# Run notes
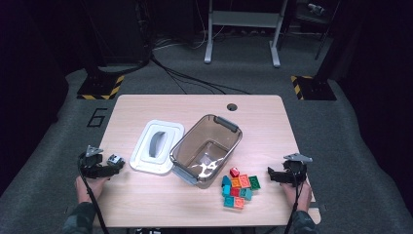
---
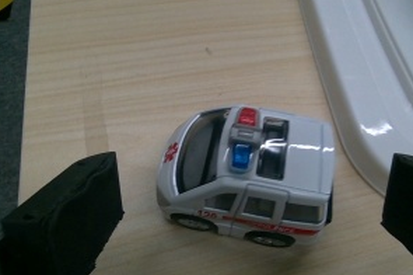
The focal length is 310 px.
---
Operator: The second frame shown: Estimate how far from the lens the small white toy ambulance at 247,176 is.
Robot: 8.9 cm.
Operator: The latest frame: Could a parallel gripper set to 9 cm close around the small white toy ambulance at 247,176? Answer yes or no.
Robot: Yes.
